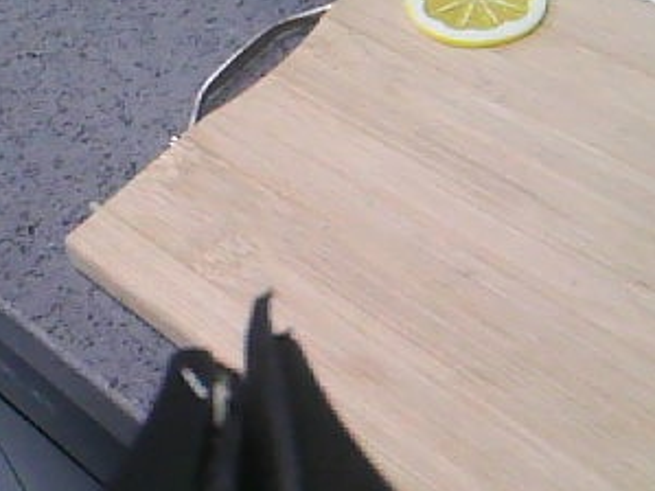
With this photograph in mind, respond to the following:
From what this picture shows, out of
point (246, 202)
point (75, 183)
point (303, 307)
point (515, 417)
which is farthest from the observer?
point (75, 183)

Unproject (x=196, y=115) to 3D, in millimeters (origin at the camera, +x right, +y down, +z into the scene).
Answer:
(-54, -54, 444)

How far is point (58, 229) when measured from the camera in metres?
0.415

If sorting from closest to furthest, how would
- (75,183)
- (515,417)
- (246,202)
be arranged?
1. (515,417)
2. (246,202)
3. (75,183)

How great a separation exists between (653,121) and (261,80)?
0.151 metres

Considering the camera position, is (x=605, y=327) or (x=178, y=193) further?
(x=178, y=193)

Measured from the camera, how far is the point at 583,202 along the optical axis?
0.395 metres

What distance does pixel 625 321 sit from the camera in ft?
1.200

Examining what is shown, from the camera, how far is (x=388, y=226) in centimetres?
39.1

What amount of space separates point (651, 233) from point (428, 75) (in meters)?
0.106

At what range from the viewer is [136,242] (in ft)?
1.277

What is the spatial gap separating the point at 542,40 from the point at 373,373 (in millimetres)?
170

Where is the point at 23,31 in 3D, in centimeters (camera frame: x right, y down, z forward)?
(-14.1, -9.9, 48.5)

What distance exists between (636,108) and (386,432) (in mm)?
167

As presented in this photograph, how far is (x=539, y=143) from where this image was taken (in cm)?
41.3

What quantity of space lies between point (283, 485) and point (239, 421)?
0.012 m

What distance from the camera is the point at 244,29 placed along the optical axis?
48.1cm

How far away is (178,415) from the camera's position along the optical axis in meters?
0.097

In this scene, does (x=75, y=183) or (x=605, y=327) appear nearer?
(x=605, y=327)

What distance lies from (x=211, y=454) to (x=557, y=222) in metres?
0.314

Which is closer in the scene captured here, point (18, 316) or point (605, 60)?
point (18, 316)

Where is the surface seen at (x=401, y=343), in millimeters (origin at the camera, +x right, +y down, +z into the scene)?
(24, 31, 362)

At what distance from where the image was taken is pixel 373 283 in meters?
0.377
